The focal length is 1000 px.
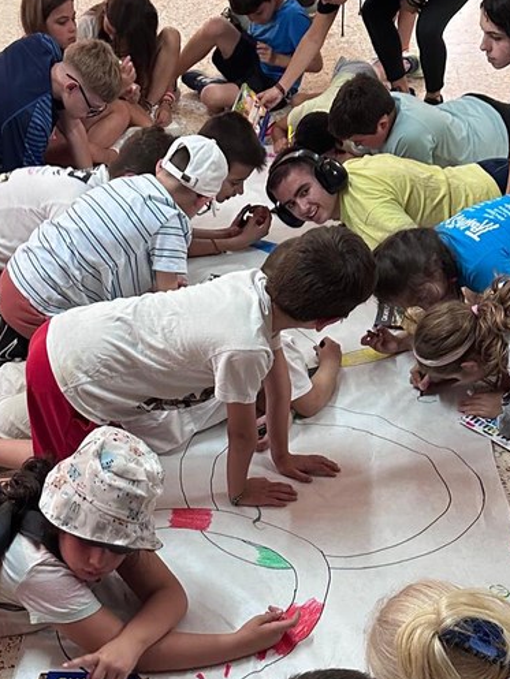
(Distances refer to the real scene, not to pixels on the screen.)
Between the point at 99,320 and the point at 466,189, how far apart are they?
1.43 meters

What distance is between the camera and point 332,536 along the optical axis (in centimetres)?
201

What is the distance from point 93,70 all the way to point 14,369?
124 cm

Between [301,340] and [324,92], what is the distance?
1.72 m

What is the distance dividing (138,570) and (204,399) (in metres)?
0.63

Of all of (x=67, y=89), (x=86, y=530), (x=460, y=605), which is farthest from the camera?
(x=67, y=89)

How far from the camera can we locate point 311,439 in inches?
92.4

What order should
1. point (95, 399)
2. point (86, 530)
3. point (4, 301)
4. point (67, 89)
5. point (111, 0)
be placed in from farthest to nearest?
point (111, 0) > point (67, 89) > point (4, 301) > point (95, 399) > point (86, 530)

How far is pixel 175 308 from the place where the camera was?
199 cm

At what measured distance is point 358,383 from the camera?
2555 millimetres

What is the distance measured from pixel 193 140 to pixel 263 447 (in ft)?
2.74

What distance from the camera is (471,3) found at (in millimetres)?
5751

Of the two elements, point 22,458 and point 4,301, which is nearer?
point 22,458

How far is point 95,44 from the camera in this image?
3.19 metres

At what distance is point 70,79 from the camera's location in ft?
10.3

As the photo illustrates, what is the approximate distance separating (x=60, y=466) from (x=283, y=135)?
99.0 inches

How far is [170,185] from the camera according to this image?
8.41 ft

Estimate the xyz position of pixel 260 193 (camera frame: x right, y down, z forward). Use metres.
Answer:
(0.02, -0.52, 3.65)

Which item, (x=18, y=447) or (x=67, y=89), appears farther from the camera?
(x=67, y=89)

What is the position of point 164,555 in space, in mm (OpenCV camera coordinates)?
(-182, 435, 1969)

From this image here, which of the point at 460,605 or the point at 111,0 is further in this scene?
the point at 111,0

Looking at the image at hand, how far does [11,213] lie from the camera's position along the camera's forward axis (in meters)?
2.72

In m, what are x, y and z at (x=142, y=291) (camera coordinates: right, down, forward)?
(-0.28, -0.12, 2.50)
